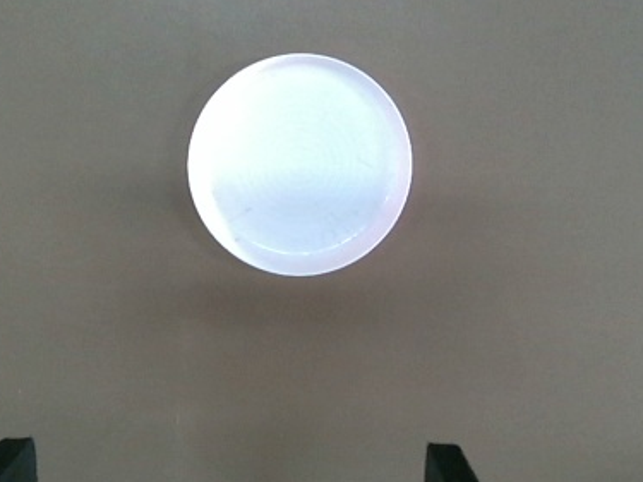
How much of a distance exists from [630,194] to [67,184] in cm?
48.6

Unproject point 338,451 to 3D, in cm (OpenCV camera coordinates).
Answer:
(1.5, 19.9, 63.7)

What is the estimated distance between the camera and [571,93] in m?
0.56

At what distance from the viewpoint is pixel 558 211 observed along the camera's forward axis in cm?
59.0

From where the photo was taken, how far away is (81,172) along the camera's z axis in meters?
0.55

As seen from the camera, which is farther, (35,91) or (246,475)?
(246,475)

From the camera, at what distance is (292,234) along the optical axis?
576 mm

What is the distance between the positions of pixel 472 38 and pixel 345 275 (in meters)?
0.23

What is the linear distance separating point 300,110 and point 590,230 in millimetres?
276

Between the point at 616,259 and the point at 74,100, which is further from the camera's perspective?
the point at 616,259

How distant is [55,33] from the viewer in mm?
521

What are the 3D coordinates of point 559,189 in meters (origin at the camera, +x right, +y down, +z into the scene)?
(0.205, -0.045, 0.585)

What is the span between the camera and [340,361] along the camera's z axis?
0.61 meters

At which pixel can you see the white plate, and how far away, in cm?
[299,165], 56.1 cm

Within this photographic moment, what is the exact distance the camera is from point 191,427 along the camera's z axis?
621 mm

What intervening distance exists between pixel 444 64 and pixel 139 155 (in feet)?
0.87

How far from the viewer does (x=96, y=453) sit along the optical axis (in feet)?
2.04
